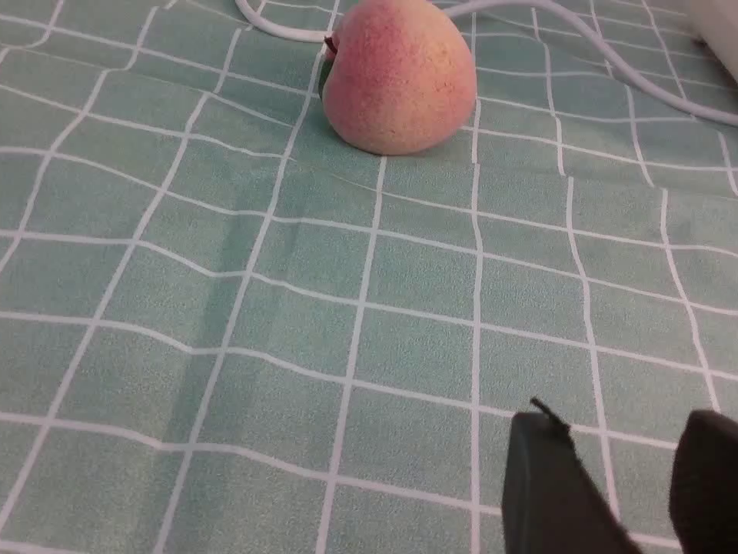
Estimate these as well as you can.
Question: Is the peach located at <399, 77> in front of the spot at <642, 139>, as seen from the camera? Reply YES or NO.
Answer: YES

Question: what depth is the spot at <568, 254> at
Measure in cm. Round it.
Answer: I'd estimate 32cm.

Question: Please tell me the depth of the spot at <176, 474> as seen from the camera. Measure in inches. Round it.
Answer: Looks like 8in.

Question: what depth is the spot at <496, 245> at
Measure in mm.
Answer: I'd say 310mm.

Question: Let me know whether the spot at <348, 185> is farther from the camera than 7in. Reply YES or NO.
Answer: YES

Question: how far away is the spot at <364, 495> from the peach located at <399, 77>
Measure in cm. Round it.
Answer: Approximately 19cm.

